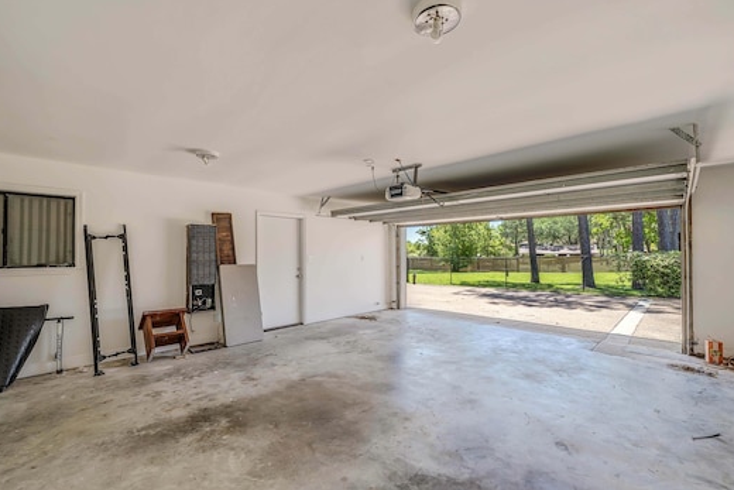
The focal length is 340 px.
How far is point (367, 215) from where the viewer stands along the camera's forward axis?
6.95m

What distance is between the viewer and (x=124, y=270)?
4444 mm

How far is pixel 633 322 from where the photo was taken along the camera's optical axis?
6.66 metres

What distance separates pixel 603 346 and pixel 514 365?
1.81 m

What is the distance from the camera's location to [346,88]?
240 cm

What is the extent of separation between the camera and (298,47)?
1941mm

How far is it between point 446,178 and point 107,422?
4773 mm

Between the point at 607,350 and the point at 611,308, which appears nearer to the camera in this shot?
the point at 607,350

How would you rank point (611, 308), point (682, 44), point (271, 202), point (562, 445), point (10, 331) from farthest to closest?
point (611, 308), point (271, 202), point (10, 331), point (562, 445), point (682, 44)

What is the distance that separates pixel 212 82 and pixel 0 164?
3.31m

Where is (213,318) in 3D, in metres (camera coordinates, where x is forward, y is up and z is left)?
(5.34, -1.15, 2.39)

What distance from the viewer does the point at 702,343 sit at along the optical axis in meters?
4.48

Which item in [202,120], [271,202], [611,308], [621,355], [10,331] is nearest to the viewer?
[202,120]

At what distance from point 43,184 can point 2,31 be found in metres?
2.93

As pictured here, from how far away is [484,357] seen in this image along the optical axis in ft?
14.6

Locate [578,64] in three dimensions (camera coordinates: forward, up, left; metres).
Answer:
(2.09, 1.09, -1.27)

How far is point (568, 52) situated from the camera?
6.51 feet

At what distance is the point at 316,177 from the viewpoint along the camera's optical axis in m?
5.00

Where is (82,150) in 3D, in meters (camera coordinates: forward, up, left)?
(3.67, 1.00, 3.03)

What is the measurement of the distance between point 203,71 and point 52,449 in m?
2.78

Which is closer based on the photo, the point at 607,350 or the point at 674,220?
the point at 607,350

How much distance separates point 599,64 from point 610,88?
39cm
